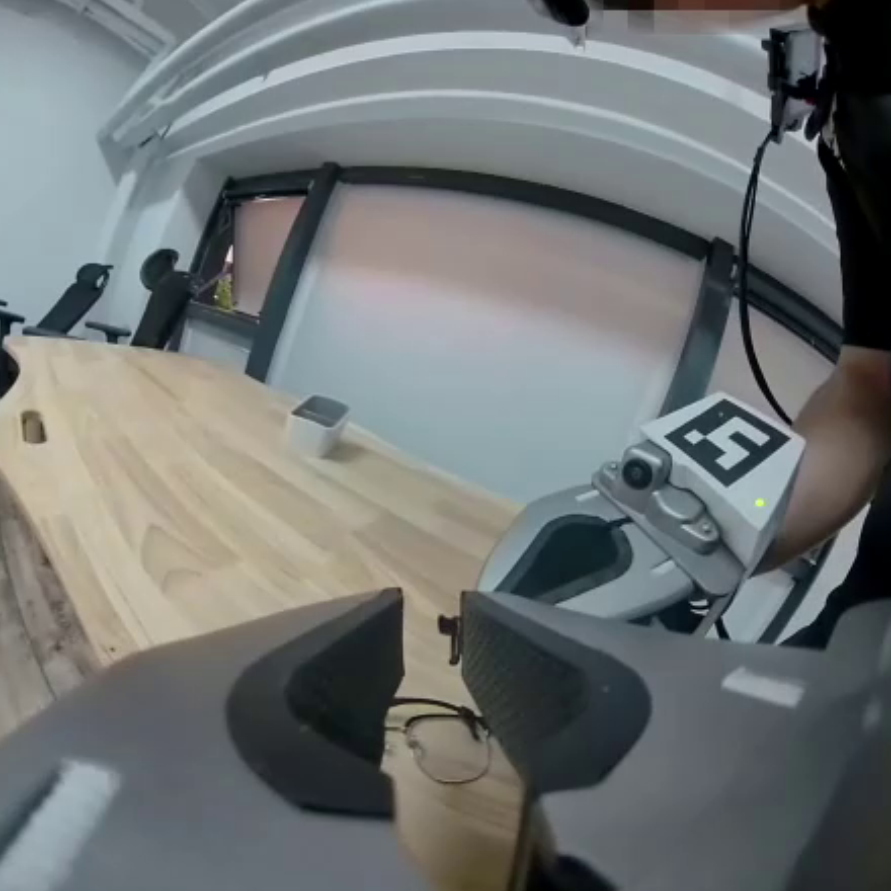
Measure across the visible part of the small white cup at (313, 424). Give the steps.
True size ≈ 10.0 cm
Edges: (289, 416), (341, 435)
Size in pixels = √((341 - 289)² + (435 - 416)²) = 55 px
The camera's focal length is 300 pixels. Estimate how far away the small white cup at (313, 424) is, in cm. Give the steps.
Distance = focal length · true size / size in pixels = 300 · 10.0 / 55 = 54.5 cm
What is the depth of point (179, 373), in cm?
71.1
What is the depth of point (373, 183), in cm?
119.3
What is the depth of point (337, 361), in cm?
133.5
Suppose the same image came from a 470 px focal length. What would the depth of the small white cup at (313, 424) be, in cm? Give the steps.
Distance = focal length · true size / size in pixels = 470 · 10.0 / 55 = 85.5 cm
